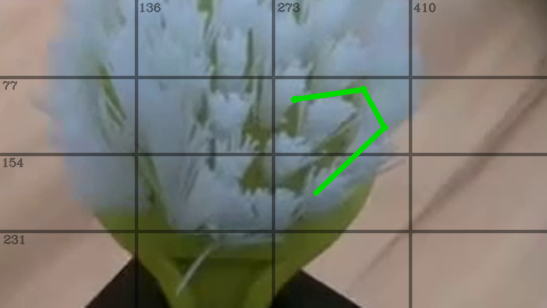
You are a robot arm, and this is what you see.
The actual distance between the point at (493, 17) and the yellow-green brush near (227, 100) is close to 0.435 m.
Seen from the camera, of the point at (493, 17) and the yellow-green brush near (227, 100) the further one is the point at (493, 17).
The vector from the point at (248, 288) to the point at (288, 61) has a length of 0.029 m.
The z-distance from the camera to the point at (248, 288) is 0.085 m.
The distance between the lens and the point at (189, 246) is 0.083 m.
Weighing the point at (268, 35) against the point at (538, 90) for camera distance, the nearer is the point at (268, 35).
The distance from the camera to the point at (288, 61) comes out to 0.083 m.
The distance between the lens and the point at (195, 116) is 0.080 m.
